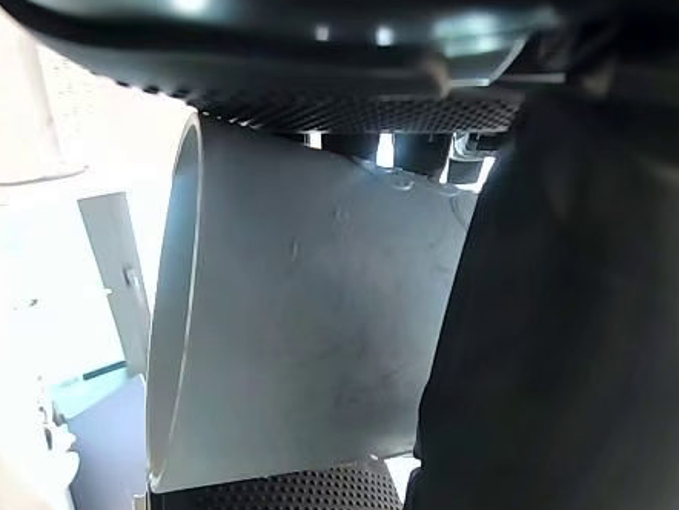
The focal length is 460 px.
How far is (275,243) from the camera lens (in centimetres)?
8.0

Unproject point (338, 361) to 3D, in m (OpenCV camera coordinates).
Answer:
(0.000, 0.020, 0.085)

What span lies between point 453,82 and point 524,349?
3.4cm

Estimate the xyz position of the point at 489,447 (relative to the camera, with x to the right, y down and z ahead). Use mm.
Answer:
(21, 26, 61)

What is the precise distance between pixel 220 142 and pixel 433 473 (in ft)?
0.210

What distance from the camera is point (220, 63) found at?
56 mm

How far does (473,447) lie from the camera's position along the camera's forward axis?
63 millimetres

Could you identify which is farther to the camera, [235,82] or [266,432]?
[266,432]

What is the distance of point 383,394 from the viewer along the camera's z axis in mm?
87

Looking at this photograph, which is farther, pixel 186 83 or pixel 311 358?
pixel 311 358

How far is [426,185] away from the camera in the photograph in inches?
3.52

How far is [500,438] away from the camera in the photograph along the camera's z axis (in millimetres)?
59

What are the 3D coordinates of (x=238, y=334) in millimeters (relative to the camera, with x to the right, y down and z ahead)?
(-17, 14, 80)

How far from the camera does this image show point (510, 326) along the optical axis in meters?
0.056

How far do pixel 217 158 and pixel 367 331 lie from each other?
40 millimetres

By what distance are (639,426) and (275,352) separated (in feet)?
0.183

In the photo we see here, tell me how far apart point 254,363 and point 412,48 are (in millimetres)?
57

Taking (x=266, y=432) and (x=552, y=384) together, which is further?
(x=266, y=432)

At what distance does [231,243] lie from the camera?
0.078 meters

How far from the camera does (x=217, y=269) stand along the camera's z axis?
78 mm

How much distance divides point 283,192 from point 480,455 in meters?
0.052
